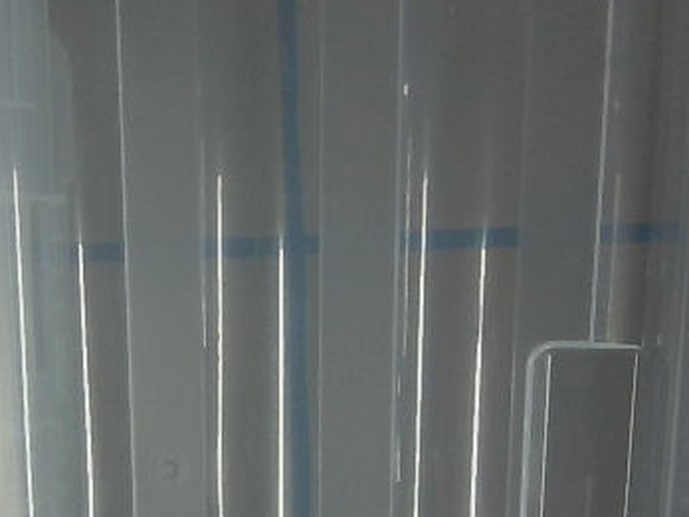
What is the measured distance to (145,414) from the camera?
1.551 ft

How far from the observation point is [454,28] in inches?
18.20

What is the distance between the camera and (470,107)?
1.534 feet

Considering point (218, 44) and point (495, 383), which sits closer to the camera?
point (218, 44)

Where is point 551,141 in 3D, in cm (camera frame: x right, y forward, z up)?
(10.2, 47.3, 5.7)

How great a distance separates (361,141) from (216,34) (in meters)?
0.09

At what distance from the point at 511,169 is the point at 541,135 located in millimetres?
22

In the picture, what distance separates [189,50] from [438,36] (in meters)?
0.12

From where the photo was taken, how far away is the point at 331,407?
48.0cm

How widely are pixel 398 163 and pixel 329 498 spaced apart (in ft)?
0.59

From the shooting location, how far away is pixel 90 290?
46.3 centimetres

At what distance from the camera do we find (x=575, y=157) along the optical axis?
0.47 m

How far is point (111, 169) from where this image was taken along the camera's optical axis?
45.7 cm

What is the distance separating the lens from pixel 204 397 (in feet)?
1.56

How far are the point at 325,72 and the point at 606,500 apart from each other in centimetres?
27.0

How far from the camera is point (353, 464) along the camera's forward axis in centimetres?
48.5

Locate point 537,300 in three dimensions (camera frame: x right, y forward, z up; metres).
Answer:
(0.099, 0.482, -0.022)

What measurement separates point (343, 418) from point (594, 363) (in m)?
0.13

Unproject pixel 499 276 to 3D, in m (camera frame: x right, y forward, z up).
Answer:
(0.079, 0.479, -0.010)
